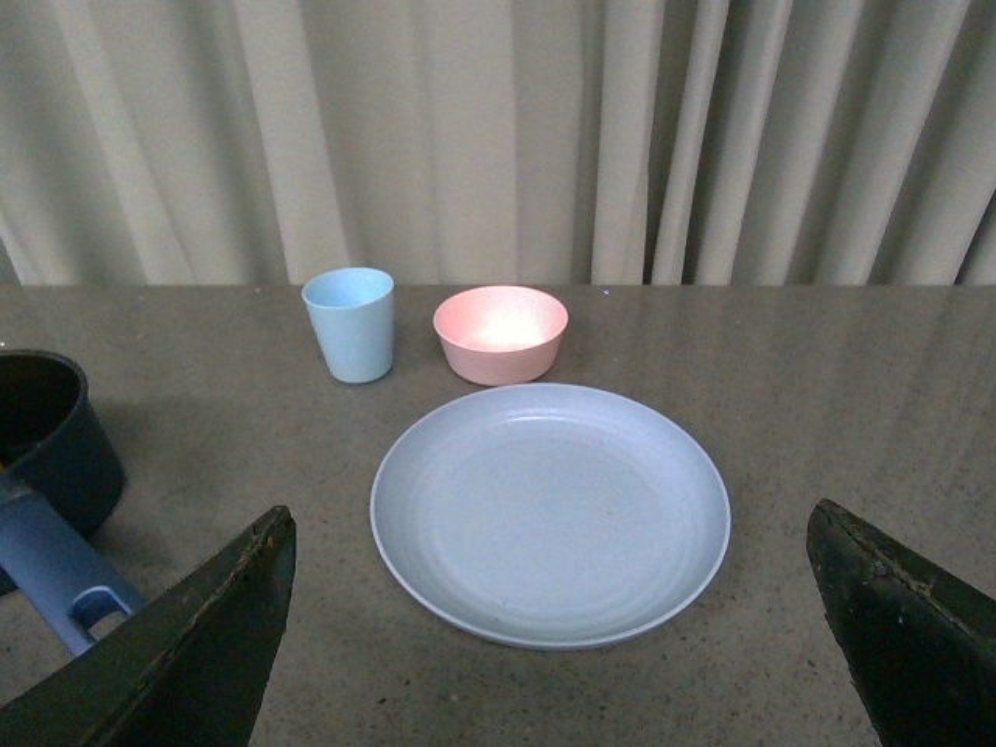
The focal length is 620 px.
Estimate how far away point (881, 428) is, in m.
0.490
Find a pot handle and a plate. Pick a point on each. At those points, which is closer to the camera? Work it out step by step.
Pot handle: pixel (73, 590), depth ≈ 26.3 cm
Plate: pixel (548, 514), depth ≈ 40.8 cm
Depths: 26.3 < 40.8
Closer to the camera: pot handle
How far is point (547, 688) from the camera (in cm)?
31.5
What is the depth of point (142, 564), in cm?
38.7
